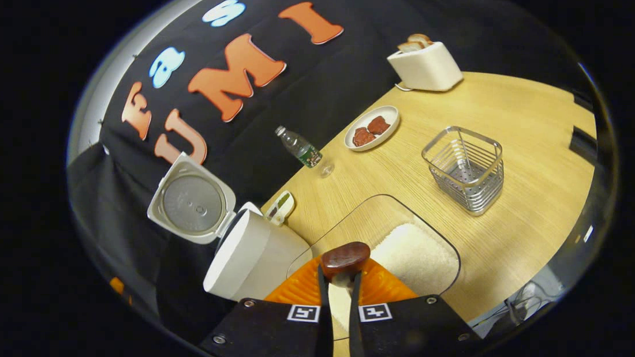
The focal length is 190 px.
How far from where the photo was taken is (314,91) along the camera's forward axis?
68.4 cm

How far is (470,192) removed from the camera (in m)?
0.186

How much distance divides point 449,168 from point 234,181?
869 millimetres

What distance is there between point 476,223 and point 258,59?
87.0cm

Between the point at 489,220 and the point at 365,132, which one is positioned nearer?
the point at 489,220

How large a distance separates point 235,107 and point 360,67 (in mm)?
562

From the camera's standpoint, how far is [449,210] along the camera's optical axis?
0.229 m

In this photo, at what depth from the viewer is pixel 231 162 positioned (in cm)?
79.7

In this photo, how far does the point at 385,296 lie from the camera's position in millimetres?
75

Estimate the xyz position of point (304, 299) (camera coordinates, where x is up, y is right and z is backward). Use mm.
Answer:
(-72, -9, -77)

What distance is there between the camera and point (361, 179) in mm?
460

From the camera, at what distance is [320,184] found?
603 millimetres

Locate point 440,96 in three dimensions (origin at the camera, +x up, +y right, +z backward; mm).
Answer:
(278, 354, -405)

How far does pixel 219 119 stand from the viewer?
0.686 metres

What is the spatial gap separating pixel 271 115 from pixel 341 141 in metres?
0.317

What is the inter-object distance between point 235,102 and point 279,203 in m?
0.512

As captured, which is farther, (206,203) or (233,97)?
(233,97)

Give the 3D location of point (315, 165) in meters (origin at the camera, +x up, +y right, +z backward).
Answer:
(0.045, -0.007, -0.582)

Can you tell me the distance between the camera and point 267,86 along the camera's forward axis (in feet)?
2.120

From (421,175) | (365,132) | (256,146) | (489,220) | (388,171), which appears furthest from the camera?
(256,146)

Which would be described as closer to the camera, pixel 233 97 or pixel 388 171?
pixel 388 171

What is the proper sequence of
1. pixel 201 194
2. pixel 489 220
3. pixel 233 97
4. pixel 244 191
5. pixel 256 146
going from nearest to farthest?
pixel 489 220, pixel 201 194, pixel 233 97, pixel 256 146, pixel 244 191

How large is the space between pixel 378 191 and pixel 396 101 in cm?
43.7
